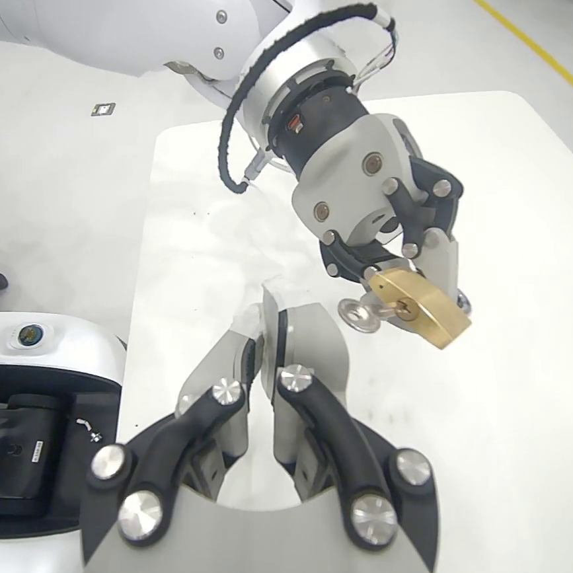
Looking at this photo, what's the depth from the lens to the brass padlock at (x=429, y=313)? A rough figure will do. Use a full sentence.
From where the picture was taken, the brass padlock at (x=429, y=313) is about 5 inches away.
